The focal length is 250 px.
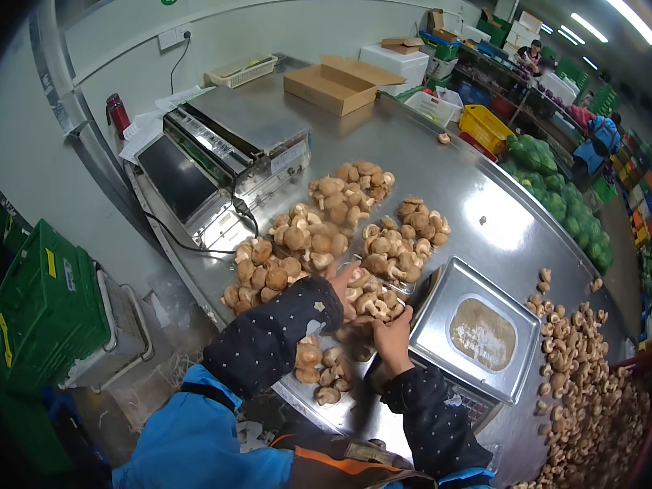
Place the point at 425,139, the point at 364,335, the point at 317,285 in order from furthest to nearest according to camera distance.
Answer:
1. the point at 425,139
2. the point at 364,335
3. the point at 317,285

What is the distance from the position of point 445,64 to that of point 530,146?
5.253 ft

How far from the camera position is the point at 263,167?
0.615m

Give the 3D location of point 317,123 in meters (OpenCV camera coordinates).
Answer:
(-0.043, -0.549, 1.046)

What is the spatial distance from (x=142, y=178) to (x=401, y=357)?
0.991 m

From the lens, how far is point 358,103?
947 mm

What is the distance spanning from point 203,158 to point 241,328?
529 mm

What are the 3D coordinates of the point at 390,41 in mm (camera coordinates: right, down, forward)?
(567, -1880, 1698)

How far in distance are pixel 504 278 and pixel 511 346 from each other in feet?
0.918

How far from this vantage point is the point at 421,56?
184.6 centimetres

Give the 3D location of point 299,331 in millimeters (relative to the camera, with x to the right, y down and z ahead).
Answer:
(-37, 119, 328)

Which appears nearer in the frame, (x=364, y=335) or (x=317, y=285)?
(x=317, y=285)

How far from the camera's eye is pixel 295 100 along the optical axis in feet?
3.444

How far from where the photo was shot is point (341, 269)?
0.511 metres

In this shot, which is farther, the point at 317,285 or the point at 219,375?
the point at 317,285

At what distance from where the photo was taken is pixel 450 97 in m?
2.392

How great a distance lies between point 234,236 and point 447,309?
578 mm

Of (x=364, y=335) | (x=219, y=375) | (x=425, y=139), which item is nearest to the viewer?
(x=219, y=375)

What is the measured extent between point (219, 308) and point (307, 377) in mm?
266

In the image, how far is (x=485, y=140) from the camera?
87.39 inches

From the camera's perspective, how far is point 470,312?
0.478m

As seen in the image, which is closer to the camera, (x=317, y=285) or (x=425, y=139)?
(x=317, y=285)

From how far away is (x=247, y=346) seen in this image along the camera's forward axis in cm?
29.5
